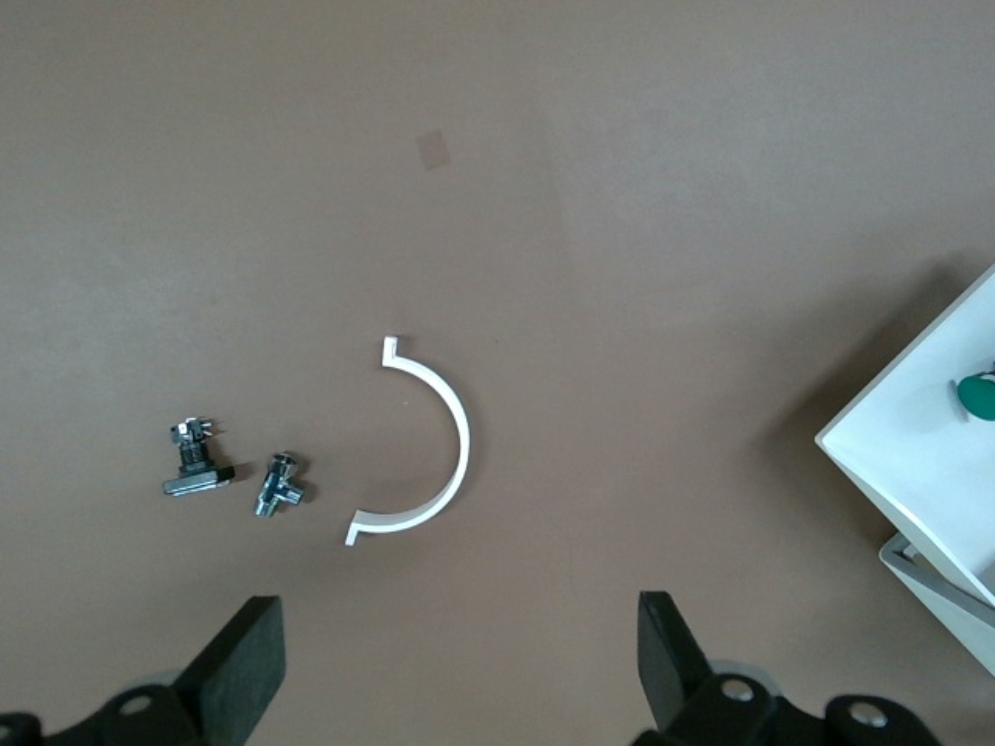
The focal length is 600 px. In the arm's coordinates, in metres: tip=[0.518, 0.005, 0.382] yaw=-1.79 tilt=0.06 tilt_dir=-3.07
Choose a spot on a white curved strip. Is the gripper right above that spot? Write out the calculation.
White curved strip: pixel (364, 521)
Where the gripper would land: (483, 385)
Error right in the image ≈ -0.112 m
Error up in the image ≈ -0.122 m
Image right, in the arm's axes = (cos(yaw), sin(yaw)) = (cos(-1.79), sin(-1.79)) = (-0.217, -0.976)
Image up, in the arm's axes = (-sin(yaw), cos(yaw)) = (0.976, -0.217)
Move = error right × image right + error up × image up = -0.112 × (-0.217, -0.976) + (-0.122) × (0.976, -0.217) = (-0.095, 0.136) m
Target = tip + move = (0.518, 0.005) + (-0.095, 0.136) = (0.423, 0.141) m
Distance to move = √((-0.095)² + 0.136²) = 0.166 m
Lined up (within 0.02 m)? 0.166 ≥ 0.02, so no
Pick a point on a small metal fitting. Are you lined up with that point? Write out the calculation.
Small metal fitting: pixel (277, 490)
Where the gripper would land: (483, 385)
Error right in the image ≈ -0.190 m
Error up in the image ≈ -0.090 m
Image right, in the arm's axes = (cos(yaw), sin(yaw)) = (cos(-1.79), sin(-1.79)) = (-0.217, -0.976)
Image up, in the arm's axes = (-sin(yaw), cos(yaw)) = (0.976, -0.217)
Move = error right × image right + error up × image up = -0.190 × (-0.217, -0.976) + (-0.090) × (0.976, -0.217) = (-0.047, 0.205) m
Target = tip + move = (0.518, 0.005) + (-0.047, 0.205) = (0.471, 0.210) m
Distance to move = √((-0.047)² + 0.205²) = 0.210 m
Lined up (within 0.02 m)? 0.210 ≥ 0.02, so no
